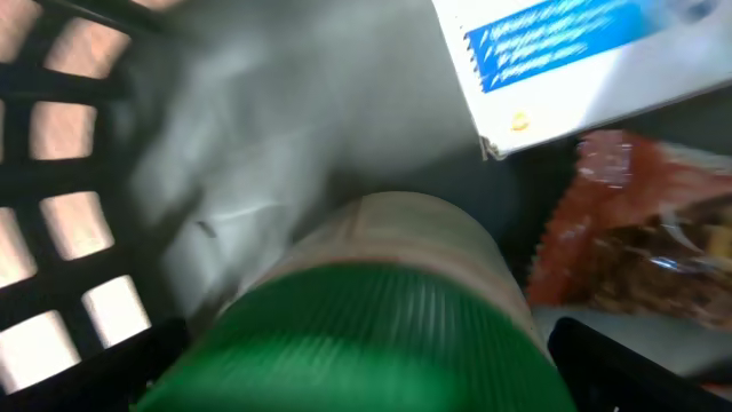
### How far apart are the green-capped bottle at <378, 309> and pixel <124, 120> in real space, point to point?
[A] 4 in [B] 9 in [C] 2 in
A

### Pixel <570, 160> or the green-capped bottle at <378, 309>: which one is nearer the camera?
[A] pixel <570, 160> [B] the green-capped bottle at <378, 309>
B

### What is the Euclidean distance between the red snack bag at <641, 239> and pixel <448, 171>?
[A] 4 in [B] 1 in [C] 2 in
C

### Report the point-to-point distance between pixel <683, 353> and pixel <570, 160>.
[A] 2 in [B] 3 in
B

### What's the camera depth reading for the red snack bag at <641, 239>?
[A] 4 in [B] 8 in
A

### Nearer to camera: pixel <124, 120>, or pixel <509, 47>?
[A] pixel <509, 47> [B] pixel <124, 120>
A

### Report the depth value at pixel <643, 141>.
[A] 4 in [B] 2 in
A

### please estimate depth for pixel <447, 183>
[A] 3 in [B] 4 in [C] 6 in [D] 2 in
B

